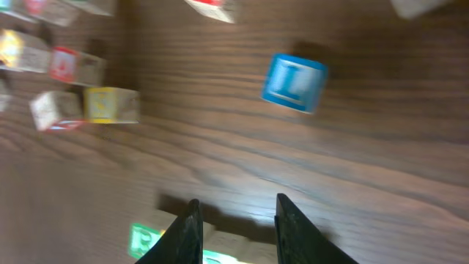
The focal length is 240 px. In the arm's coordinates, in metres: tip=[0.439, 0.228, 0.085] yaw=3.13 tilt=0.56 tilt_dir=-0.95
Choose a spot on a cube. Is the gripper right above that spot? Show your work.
Cube: pixel (56, 109)
Where the gripper would land: (274, 179)
Gap right in the picture ≈ -0.198 m
Gap up in the picture ≈ 0.056 m
Picture right, in the arm's axes = (cos(yaw), sin(yaw)) = (cos(3.13), sin(3.13)) = (-1.000, 0.012)
Picture up, in the arm's axes = (-sin(yaw), cos(yaw)) = (-0.012, -1.000)
Move = gap right × picture right + gap up × picture up = -0.198 × (-1.000, 0.012) + 0.056 × (-0.012, -1.000) = (0.197, -0.058) m
New position = tip + move = (0.439, 0.228) + (0.197, -0.058) = (0.636, 0.170) m
Length of the move = √(0.197² + (-0.058)²) = 0.205 m
Lined up (within 0.02 m)? 0.205 ≥ 0.02, so no
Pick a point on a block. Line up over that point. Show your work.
Block: pixel (297, 76)
Where the gripper would land: (274, 179)
Gap right in the picture ≈ 0.020 m
Gap up in the picture ≈ 0.068 m
Picture right, in the arm's axes = (cos(yaw), sin(yaw)) = (cos(3.13), sin(3.13)) = (-1.000, 0.012)
Picture up, in the arm's axes = (-sin(yaw), cos(yaw)) = (-0.012, -1.000)
Move = gap right × picture right + gap up × picture up = 0.020 × (-1.000, 0.012) + 0.068 × (-0.012, -1.000) = (-0.021, -0.068) m
New position = tip + move = (0.439, 0.228) + (-0.021, -0.068) = (0.418, 0.160) m
Length of the move = √((-0.021)² + (-0.068)²) = 0.071 m
Lined up before the move (within 0.02 m)? 0.071 ≥ 0.02, so no
